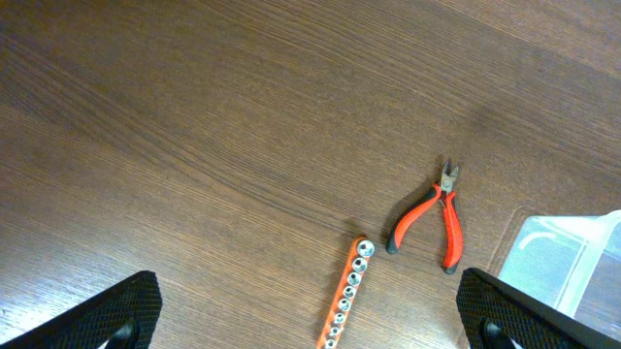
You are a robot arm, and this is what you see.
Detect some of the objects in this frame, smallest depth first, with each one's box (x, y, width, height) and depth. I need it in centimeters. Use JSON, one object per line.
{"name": "orange socket holder strip", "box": [316, 236, 54, 113], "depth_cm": 31.0}
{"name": "red wire cutter", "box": [386, 161, 77, 113], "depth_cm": 31.7}

